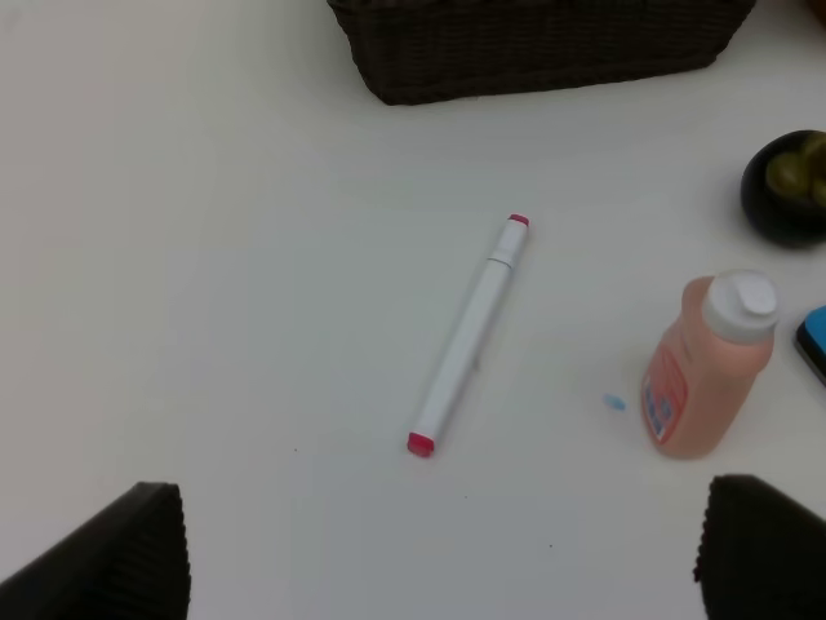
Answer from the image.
Can I get the width of the marker at pixel <470, 336>? Report lengths in cm. Number only.
1.6
Depth of the marker at pixel <470, 336> from the viewer? Report lengths in cm. Number only.
39.4
